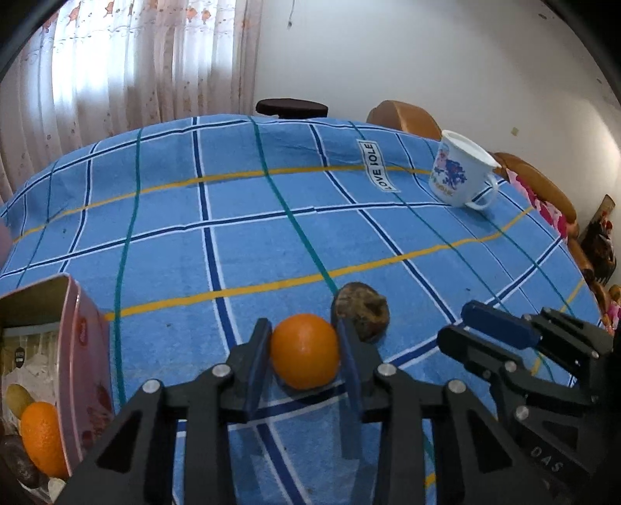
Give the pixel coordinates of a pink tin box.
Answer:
[78,368]

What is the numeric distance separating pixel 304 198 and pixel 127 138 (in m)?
0.252

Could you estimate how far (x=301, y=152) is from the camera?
0.896ft

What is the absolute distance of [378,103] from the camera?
72.41 inches

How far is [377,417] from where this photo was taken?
0.065 m

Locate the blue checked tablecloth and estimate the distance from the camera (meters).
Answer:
(271,241), 0.191 meters

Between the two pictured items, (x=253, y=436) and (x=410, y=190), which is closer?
(x=253, y=436)

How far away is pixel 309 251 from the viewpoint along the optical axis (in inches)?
7.41

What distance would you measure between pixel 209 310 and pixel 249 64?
2333mm

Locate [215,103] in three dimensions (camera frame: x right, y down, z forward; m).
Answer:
(-0.687, -1.262, 1.443)

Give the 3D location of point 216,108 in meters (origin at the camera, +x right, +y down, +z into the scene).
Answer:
(-0.685, -1.236, 1.471)

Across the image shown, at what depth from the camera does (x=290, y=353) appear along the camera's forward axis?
10.3 cm

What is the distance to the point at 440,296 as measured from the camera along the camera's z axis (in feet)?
0.559

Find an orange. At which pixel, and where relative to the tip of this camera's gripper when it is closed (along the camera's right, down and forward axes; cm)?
(305, 351), offset (0.1, 0.4, -2.8)

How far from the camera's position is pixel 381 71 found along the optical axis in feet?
5.207

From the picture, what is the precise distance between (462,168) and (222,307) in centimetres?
33.4

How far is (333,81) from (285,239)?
235.0 cm

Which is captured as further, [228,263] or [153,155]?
[153,155]

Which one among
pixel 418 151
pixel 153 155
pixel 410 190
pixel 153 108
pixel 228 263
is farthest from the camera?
pixel 153 108

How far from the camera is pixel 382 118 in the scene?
1280mm

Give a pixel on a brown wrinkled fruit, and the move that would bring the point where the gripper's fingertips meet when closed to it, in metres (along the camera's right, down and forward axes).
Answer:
[363, 310], offset (0.034, -0.009, -0.001)
